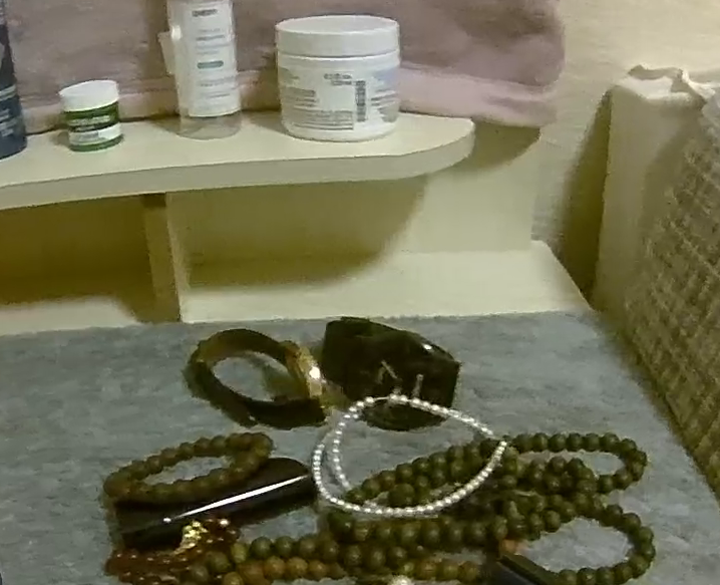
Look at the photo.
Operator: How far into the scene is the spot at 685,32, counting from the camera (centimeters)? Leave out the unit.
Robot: 47.0
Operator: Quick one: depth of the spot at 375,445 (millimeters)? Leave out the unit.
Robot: 323
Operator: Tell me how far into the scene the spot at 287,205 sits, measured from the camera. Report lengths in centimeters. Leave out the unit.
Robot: 47.3
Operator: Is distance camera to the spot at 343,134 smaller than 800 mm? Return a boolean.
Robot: True
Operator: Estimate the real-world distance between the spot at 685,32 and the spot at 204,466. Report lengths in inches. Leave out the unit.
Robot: 16.7
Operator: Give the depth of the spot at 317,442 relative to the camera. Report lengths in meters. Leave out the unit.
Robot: 0.324
